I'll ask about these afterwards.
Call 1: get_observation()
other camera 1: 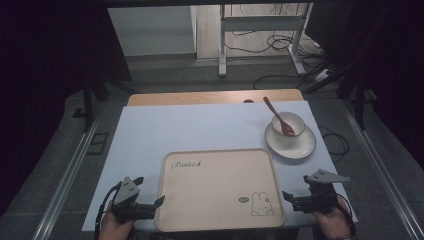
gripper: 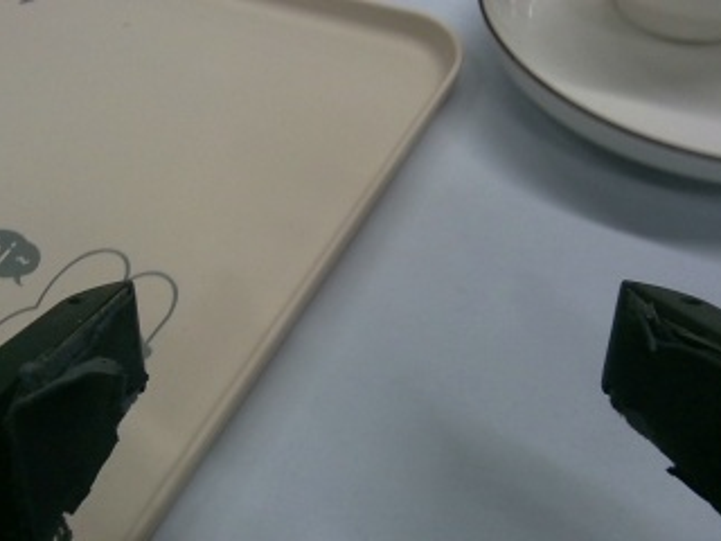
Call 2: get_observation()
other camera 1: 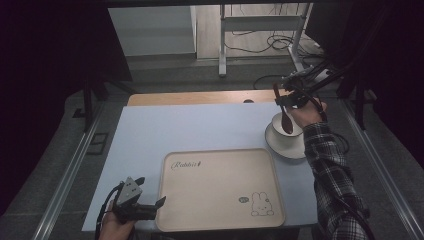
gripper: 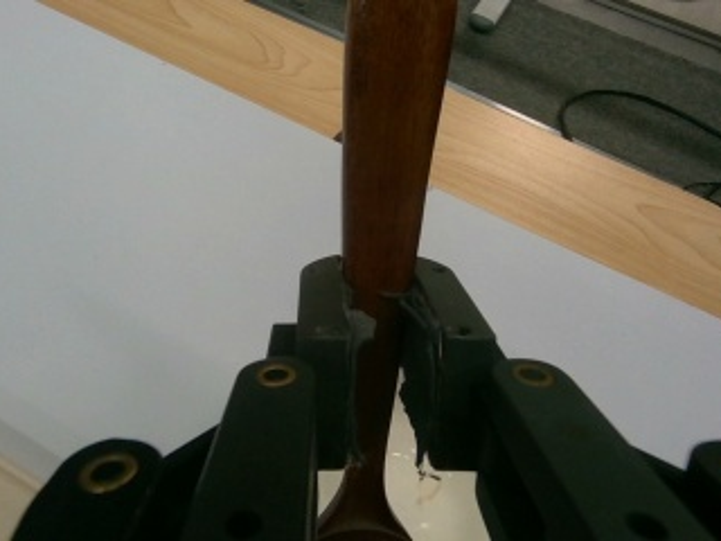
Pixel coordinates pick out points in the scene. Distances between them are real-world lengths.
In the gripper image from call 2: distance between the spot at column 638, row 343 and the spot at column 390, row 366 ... 22.4 centimetres
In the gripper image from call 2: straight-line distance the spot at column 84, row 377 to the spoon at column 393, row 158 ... 22.6 centimetres
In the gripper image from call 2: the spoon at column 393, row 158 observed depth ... 7.9 centimetres
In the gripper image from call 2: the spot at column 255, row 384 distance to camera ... 6.9 centimetres
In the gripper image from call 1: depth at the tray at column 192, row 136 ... 20.5 centimetres
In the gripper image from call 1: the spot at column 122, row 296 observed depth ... 8.1 centimetres
